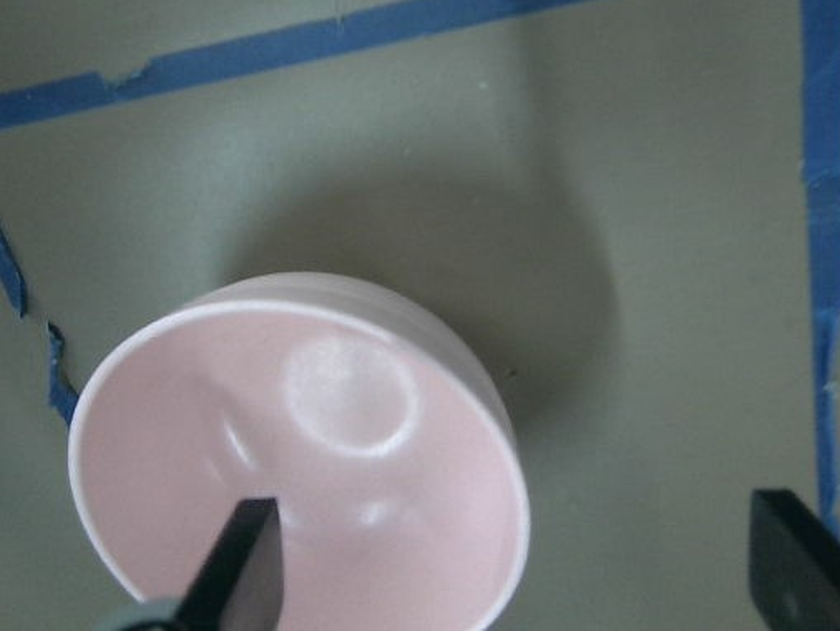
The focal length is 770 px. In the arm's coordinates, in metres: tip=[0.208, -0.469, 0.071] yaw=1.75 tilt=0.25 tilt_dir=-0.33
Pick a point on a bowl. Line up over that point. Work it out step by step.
Bowl: at (314, 391)
Going straight down, the gripper lands at: (515, 455)
Error right in the picture ≈ -0.066 m
Error up in the picture ≈ -0.018 m (as if seen from straight overhead; perspective puts the point's pixel above the landing spot)
Picture right, in the arm's axes = (cos(yaw), sin(yaw)) = (cos(1.75), sin(1.75)) = (-0.178, 0.984)
Picture up, in the arm's axes = (-sin(yaw), cos(yaw)) = (-0.984, -0.178)
Move = error right * picture right + error up * picture up = -0.066 * (-0.178, 0.984) + (-0.018) * (-0.984, -0.178) = (0.029, -0.062) m
Target = tip + move = (0.208, -0.469) + (0.029, -0.062) = (0.237, -0.531) m
Distance to move = sqrt(0.029^2 + (-0.062)^2) = 0.068 m
Lined up already (within 0.02 m)? 0.068 >= 0.02, so no
